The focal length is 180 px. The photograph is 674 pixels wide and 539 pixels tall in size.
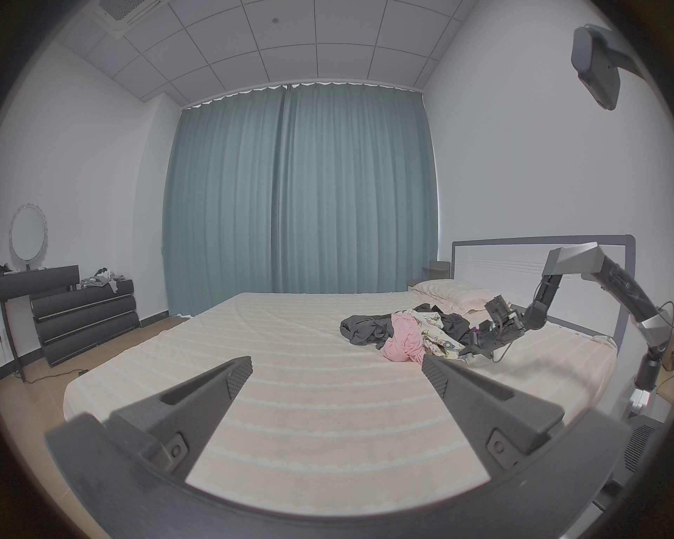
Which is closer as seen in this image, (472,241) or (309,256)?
(472,241)

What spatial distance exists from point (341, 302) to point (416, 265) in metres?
1.102

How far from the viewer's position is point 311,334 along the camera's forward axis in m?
0.747

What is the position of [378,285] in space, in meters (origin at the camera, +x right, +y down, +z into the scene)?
(0.450, 0.173, 1.876)

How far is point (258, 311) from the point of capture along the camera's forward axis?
1.045 metres

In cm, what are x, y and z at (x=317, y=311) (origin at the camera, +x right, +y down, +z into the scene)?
(-10.7, 25.2, 105.4)

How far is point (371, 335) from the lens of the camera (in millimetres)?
660

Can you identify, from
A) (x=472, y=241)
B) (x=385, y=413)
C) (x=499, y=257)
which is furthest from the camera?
(x=472, y=241)

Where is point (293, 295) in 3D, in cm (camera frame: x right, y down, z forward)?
(-34.5, 21.7, 147.5)

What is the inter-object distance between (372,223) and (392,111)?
4.780 feet

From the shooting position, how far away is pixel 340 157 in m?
1.739

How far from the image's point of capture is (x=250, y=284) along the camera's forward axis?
72.46 inches

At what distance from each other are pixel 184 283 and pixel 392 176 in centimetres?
272.7

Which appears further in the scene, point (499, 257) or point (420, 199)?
point (420, 199)

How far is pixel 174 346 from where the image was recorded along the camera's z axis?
0.533 meters

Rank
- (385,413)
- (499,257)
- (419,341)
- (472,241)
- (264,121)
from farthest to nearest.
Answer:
(264,121) → (472,241) → (499,257) → (419,341) → (385,413)

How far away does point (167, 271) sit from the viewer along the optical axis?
1804 millimetres

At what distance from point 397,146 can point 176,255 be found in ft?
9.562

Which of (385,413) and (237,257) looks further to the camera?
(237,257)

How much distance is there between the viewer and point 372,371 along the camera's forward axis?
0.487 m

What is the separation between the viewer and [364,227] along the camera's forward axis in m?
1.816

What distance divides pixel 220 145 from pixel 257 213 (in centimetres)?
104.1

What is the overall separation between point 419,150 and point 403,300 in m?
1.731
